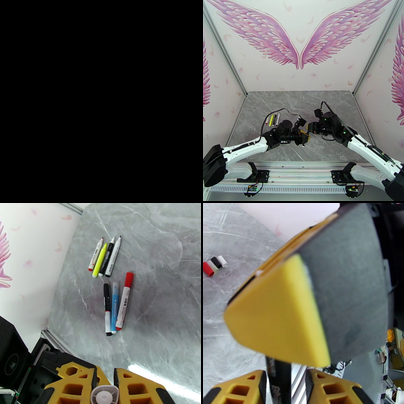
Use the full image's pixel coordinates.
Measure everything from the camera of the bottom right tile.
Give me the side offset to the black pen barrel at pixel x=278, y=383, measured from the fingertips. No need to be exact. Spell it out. left: eight millimetres
